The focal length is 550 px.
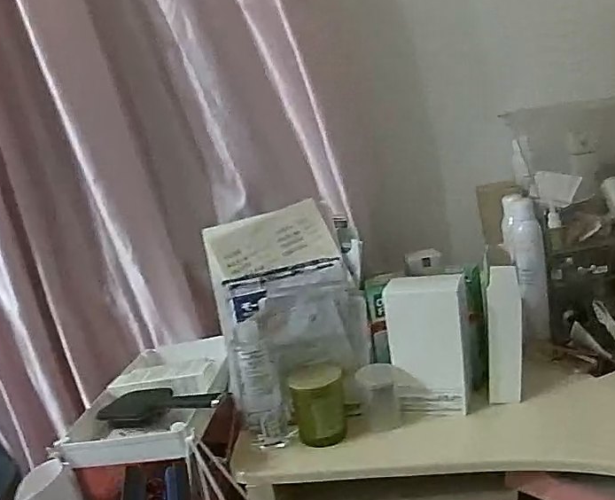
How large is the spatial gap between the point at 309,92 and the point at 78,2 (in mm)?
470

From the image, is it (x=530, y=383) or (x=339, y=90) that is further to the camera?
(x=339, y=90)

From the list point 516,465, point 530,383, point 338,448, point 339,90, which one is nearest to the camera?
point 516,465

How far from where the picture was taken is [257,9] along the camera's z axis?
3.021ft

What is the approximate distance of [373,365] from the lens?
772 mm

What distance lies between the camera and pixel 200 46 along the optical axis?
3.188 feet

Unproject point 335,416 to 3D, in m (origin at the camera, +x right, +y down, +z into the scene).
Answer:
(0.044, 0.224, 0.731)

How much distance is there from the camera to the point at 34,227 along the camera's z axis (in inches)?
39.09

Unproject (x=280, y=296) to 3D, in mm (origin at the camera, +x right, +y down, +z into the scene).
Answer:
(-39, 66, 780)

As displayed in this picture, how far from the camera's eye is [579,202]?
87.7 cm

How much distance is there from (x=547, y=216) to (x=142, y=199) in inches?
28.61

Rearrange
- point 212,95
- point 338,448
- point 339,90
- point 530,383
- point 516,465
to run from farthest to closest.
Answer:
1. point 212,95
2. point 339,90
3. point 530,383
4. point 338,448
5. point 516,465

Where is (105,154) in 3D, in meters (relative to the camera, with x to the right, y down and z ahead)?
(-0.365, -0.185, 0.959)

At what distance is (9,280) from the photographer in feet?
3.209

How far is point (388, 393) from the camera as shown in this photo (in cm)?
74.8

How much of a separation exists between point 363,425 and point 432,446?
0.382 ft

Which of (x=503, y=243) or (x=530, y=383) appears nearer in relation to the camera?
(x=530, y=383)

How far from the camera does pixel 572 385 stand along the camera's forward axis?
0.749 m

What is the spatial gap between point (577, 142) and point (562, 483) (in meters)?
0.611

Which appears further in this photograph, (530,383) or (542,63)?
(542,63)

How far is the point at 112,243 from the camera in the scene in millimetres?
1008

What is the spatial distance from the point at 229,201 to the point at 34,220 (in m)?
0.394

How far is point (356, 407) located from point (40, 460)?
81.6cm
